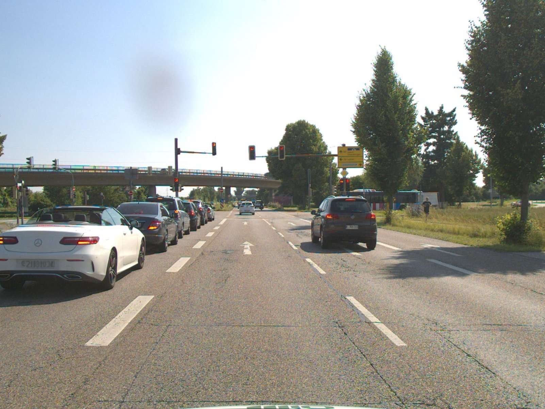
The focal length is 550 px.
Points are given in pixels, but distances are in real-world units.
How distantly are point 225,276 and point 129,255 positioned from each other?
193 cm

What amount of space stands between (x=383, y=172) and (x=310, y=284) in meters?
30.7

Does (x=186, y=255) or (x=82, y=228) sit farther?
(x=186, y=255)

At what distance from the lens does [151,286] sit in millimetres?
9707

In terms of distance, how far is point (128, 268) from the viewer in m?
10.7

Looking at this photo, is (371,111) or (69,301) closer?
(69,301)

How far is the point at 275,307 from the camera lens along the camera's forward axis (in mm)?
7892

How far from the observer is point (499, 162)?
21.8m

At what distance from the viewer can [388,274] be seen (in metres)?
11.9

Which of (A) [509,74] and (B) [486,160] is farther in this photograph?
(B) [486,160]

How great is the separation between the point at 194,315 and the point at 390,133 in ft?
108

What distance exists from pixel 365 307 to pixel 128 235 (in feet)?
16.7

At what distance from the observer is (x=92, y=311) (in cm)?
753

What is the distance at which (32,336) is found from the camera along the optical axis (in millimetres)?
6227

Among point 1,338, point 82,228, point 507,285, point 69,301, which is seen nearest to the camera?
point 1,338

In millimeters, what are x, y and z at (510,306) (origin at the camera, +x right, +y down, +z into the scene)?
(3527, 1447, 8238)

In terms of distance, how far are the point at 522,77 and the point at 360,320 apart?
17269 mm

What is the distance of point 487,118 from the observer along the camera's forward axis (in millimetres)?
21582

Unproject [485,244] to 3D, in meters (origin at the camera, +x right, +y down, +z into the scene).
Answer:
(7.85, 1.40, 20.48)

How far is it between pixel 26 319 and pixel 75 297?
1.52 meters

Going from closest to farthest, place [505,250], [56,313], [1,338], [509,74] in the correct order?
[1,338] < [56,313] < [505,250] < [509,74]

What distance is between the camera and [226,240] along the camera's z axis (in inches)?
817

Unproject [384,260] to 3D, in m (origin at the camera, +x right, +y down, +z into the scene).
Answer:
(2.89, 1.39, 14.34)
